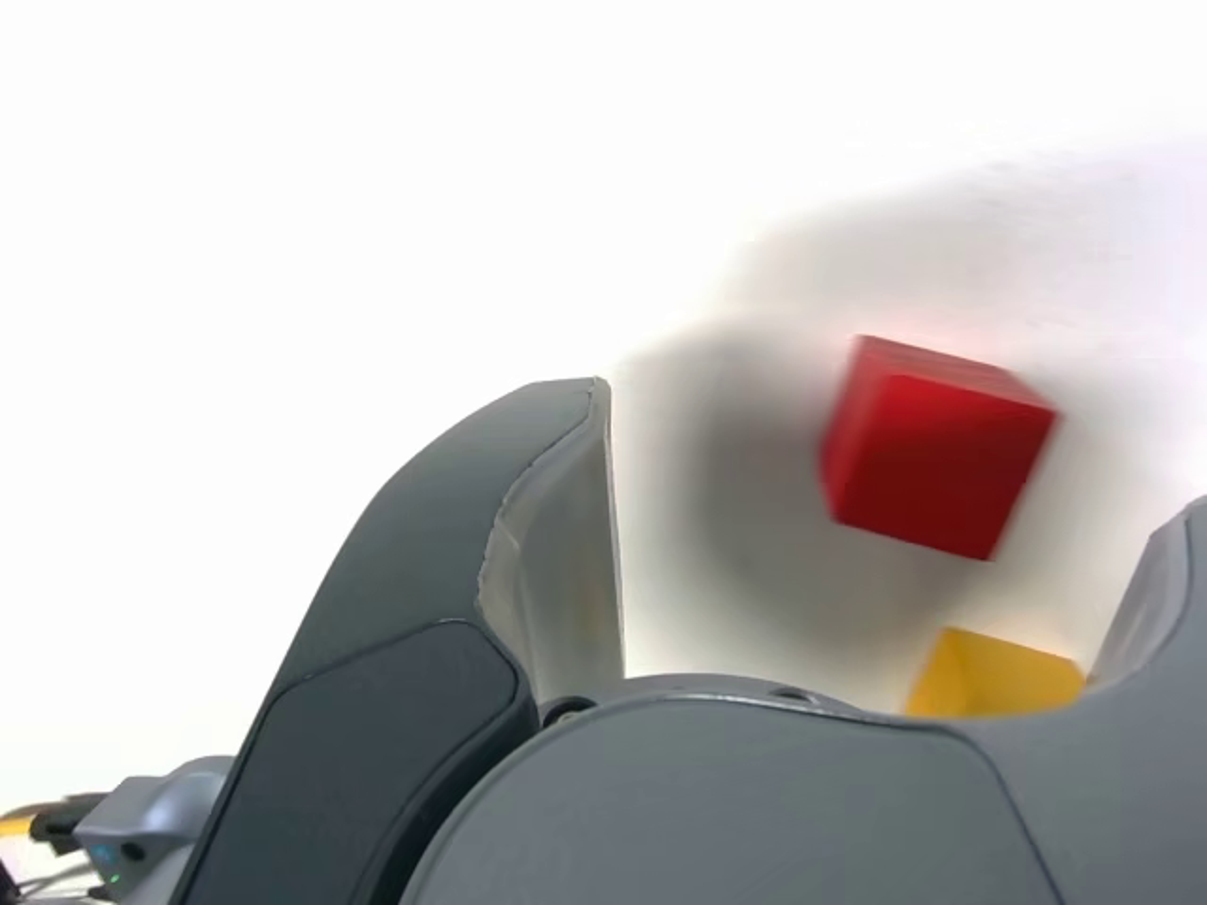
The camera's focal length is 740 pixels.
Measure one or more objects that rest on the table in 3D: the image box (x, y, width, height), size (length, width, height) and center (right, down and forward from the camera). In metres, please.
red cube: [820, 337, 236, 223]; [0.040, 0.040, 0.041]; [0.080, -0.005, 0.188] m

